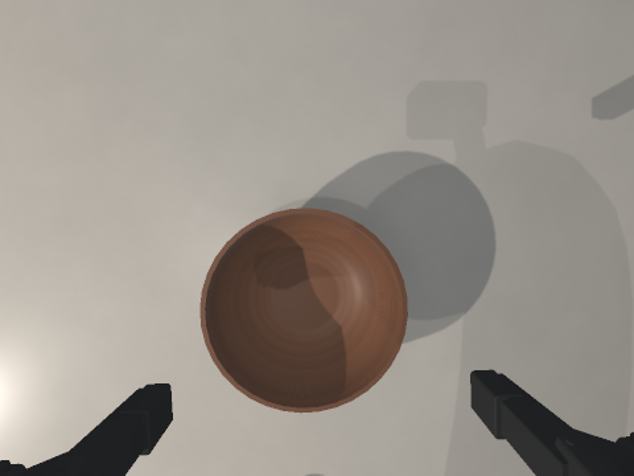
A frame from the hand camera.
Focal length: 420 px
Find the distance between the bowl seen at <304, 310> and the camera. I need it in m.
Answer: 0.292
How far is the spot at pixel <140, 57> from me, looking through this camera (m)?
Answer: 0.280
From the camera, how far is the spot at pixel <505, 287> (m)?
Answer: 0.299
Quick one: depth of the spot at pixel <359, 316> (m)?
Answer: 0.287
